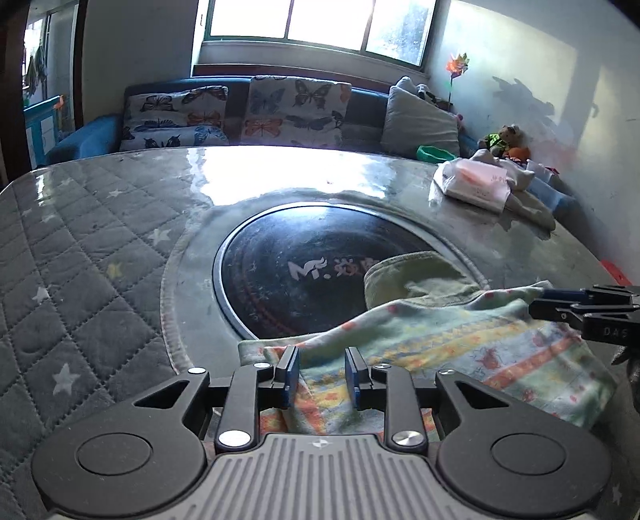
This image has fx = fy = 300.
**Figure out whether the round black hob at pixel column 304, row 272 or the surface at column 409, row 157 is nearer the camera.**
The round black hob at pixel column 304, row 272 is closer to the camera.

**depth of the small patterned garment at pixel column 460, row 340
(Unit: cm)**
The small patterned garment at pixel column 460, row 340 sits about 19.3 centimetres away.

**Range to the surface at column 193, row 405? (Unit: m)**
Approximately 0.073 metres.

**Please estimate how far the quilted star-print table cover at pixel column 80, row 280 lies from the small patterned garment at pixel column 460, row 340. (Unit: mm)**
Somewhere around 314 millimetres.

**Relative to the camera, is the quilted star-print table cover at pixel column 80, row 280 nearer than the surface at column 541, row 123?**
Yep

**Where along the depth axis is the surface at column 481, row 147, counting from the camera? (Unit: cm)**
Looks like 176.0 centimetres.

